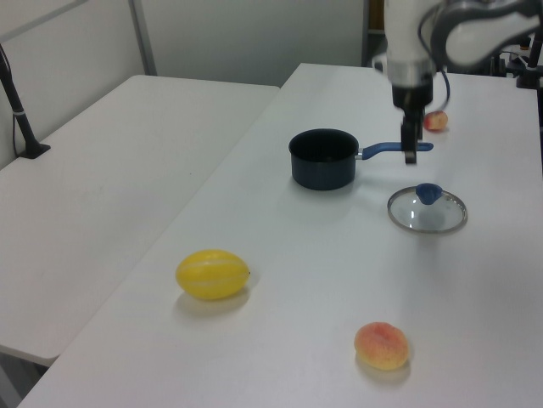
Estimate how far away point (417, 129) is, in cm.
100.0
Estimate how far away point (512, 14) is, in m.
0.760
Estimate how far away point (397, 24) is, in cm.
87.7
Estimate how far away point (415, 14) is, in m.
0.859
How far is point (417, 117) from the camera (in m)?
1.004
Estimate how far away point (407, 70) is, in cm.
92.0
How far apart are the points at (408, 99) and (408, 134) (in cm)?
6.4
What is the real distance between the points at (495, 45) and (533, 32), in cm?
5.4
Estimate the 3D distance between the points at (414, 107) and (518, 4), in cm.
25.9
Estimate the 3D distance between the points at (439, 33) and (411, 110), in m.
0.193
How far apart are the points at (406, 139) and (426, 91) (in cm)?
9.4
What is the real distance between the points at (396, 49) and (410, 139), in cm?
16.9
